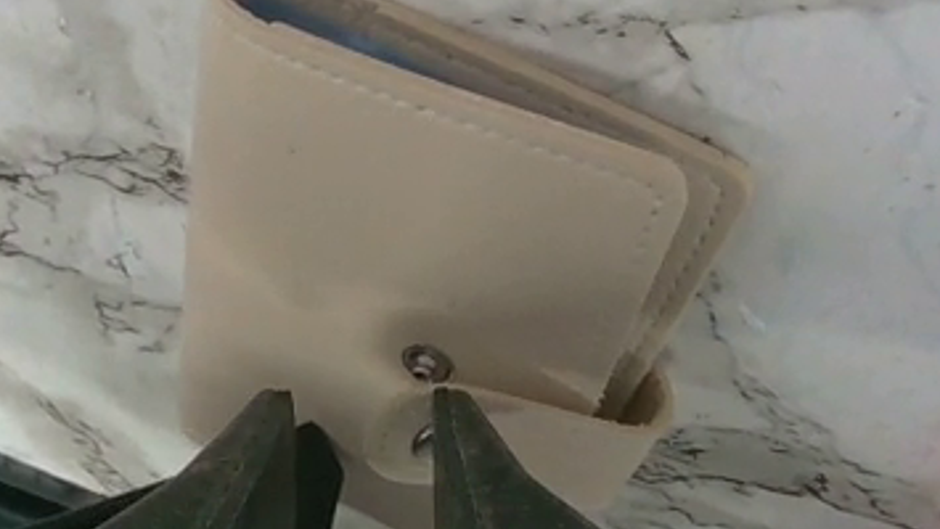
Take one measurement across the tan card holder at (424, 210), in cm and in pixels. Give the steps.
Real span ≈ 7.9 cm
Opposite edges: (194, 184), (658, 371)
Span in the image = √((658 − 194)² + (371 − 184)²) = 500 px
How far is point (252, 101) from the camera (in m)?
0.147
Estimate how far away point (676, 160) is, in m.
0.143
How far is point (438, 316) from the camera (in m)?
0.162
